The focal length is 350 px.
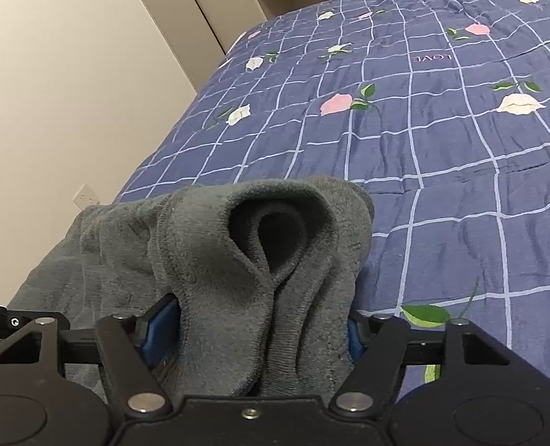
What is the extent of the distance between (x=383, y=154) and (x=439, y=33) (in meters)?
0.341

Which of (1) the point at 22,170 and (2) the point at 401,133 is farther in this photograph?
(1) the point at 22,170

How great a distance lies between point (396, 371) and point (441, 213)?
20.9 centimetres

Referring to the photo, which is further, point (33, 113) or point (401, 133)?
point (33, 113)

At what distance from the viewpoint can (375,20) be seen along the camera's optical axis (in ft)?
2.093

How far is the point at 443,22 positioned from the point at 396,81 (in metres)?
0.250

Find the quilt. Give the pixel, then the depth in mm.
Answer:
[484,172], 254 mm

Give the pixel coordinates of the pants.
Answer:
(247, 248)

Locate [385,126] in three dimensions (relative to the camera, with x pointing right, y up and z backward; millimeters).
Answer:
(118, 101, -352)

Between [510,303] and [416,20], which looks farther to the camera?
[416,20]

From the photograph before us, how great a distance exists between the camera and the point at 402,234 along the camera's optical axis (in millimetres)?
247

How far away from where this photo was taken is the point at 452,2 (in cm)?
56.5

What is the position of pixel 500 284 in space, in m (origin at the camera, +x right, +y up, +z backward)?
(0.140, -0.039, -0.185)

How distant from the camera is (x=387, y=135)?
0.340 meters

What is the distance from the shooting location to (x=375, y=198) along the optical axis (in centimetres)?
28.8

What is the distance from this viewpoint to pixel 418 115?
0.344 meters

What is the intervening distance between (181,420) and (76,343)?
0.162ft

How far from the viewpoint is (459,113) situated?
0.317 metres

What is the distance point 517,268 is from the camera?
18.6 centimetres
